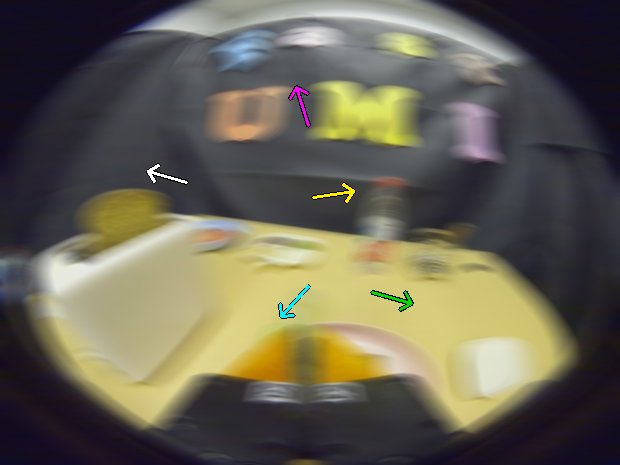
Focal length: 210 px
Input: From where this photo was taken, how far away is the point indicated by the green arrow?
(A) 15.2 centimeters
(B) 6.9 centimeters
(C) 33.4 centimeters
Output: C
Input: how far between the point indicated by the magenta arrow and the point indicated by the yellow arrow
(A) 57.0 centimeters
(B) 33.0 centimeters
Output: A
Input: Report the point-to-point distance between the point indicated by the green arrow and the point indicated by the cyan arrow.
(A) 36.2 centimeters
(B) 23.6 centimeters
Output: B
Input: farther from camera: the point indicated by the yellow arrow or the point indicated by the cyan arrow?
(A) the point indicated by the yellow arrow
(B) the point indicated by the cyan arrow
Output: A
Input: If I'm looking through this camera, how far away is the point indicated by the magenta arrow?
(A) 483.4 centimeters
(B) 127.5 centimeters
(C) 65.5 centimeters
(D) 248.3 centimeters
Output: C
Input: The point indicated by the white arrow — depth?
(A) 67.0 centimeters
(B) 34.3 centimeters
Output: A
